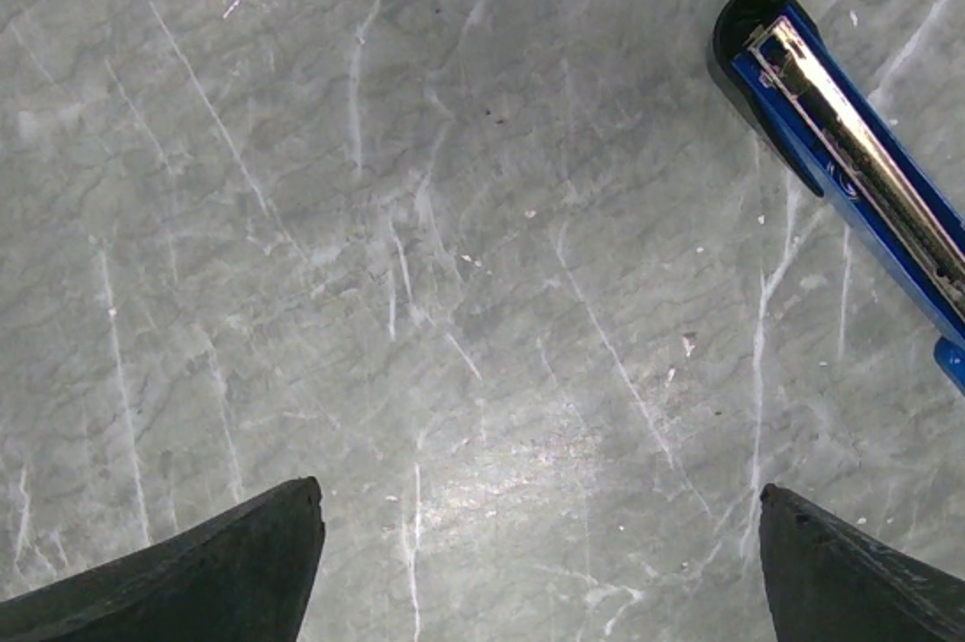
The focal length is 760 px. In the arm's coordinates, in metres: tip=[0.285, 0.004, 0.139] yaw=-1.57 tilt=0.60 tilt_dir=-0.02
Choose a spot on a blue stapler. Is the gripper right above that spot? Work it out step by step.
Blue stapler: at (785, 83)
Going straight down, the gripper lands at: (546, 355)
Error right in the picture ~ 0.071 m
Error up in the picture ~ 0.089 m
Picture right, in the arm's axes = (cos(yaw), sin(yaw)) = (cos(-1.57), sin(-1.57)) = (0.001, -1.000)
Picture up, in the arm's axes = (-sin(yaw), cos(yaw)) = (1.000, 0.001)
Move = error right * picture right + error up * picture up = 0.071 * (0.001, -1.000) + 0.089 * (1.000, 0.001) = (0.089, -0.071) m
Target = tip + move = (0.285, 0.004) + (0.089, -0.071) = (0.374, -0.067) m
Distance to move = sqrt(0.089**2 + (-0.071)**2) = 0.114 m
Lined up (within 0.02 m)? 0.114 >= 0.02, so no
